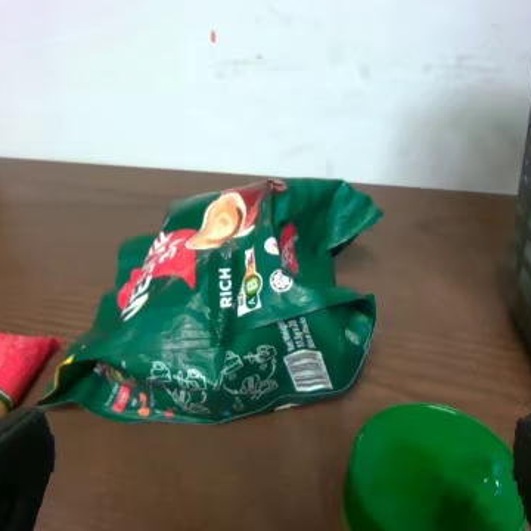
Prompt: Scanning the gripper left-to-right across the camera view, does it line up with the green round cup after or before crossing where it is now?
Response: After.

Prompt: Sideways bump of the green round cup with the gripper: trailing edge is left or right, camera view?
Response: Left.

